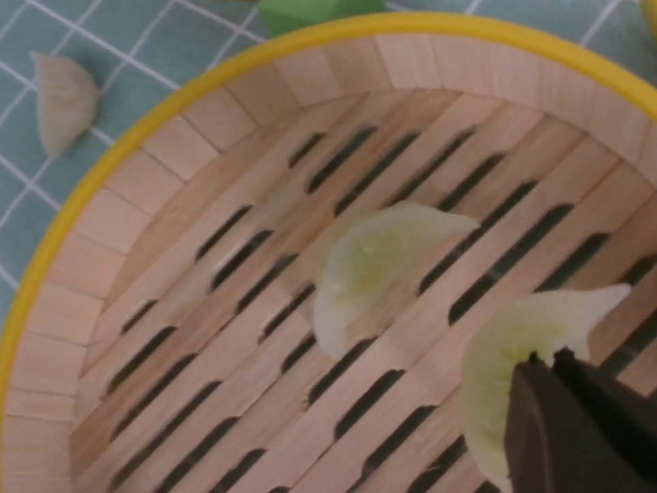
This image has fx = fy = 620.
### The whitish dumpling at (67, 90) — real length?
about 43mm

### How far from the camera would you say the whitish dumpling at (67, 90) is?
about 305mm

